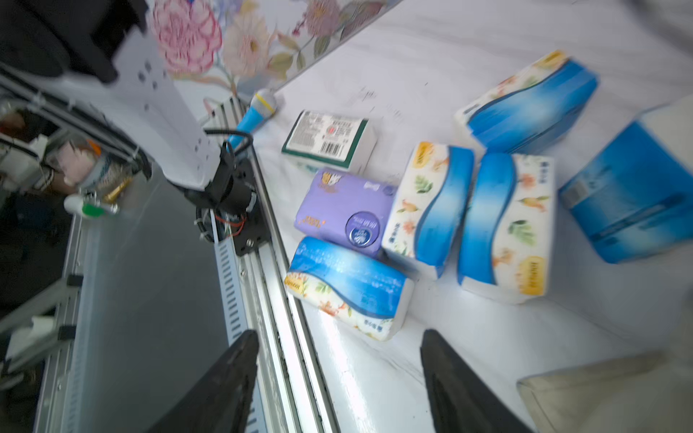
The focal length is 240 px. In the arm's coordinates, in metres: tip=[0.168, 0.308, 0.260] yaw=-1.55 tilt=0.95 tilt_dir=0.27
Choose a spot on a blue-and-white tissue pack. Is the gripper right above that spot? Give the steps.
Blue-and-white tissue pack: pixel (354, 287)
Where the gripper would land: (403, 336)
Gap right in the image ≈ -0.038 m
Gap up in the image ≈ 0.045 m
Image right, in the arm's axes = (cos(yaw), sin(yaw)) = (cos(-1.55), sin(-1.55)) = (0.021, -1.000)
Image up, in the arm's axes = (-sin(yaw), cos(yaw)) = (1.000, 0.021)
Move = gap right × image right + gap up × image up = -0.038 × (0.021, -1.000) + 0.045 × (1.000, 0.021) = (0.044, 0.039) m
New position = tip + move = (0.168, 0.308) + (0.044, 0.039) = (0.212, 0.347) m
Distance to move = √(0.044² + 0.039²) = 0.059 m
Lined up (within 0.02 m)? 0.059 ≥ 0.02, so no
